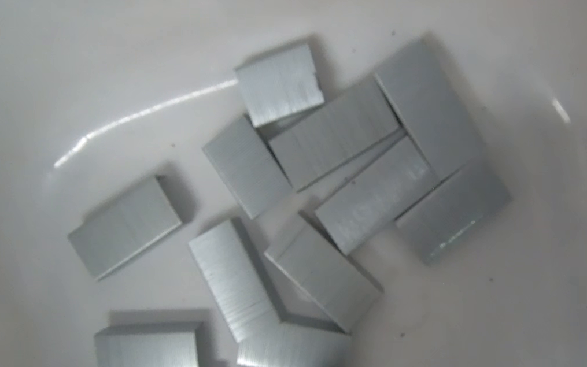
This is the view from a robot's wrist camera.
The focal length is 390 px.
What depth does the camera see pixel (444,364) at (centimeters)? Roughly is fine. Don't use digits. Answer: nine centimetres
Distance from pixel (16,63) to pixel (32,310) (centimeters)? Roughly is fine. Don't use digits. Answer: six centimetres
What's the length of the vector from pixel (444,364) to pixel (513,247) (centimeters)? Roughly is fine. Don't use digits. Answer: three centimetres
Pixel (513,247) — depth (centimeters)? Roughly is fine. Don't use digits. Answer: nine centimetres
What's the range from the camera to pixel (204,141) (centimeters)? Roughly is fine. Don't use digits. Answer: ten centimetres
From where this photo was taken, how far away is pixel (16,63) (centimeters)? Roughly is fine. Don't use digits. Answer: ten centimetres
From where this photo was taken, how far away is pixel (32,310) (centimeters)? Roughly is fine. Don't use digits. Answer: eleven centimetres
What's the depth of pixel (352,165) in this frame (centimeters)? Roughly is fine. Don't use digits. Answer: nine centimetres
